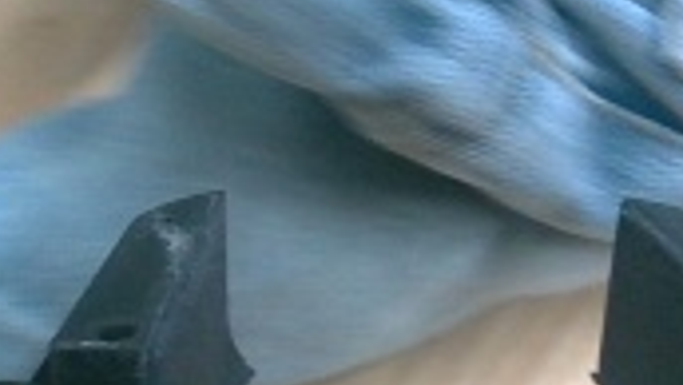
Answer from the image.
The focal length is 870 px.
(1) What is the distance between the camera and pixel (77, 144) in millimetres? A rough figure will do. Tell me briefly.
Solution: Close to 179 mm.
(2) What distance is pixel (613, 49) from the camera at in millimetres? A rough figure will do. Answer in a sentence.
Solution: The camera is 143 mm from pixel (613, 49).
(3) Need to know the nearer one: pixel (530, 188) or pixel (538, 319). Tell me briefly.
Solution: Going with pixel (530, 188).
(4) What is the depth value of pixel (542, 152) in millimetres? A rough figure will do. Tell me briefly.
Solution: About 143 mm from the camera.
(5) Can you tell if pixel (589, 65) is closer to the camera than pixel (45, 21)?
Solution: Yes.
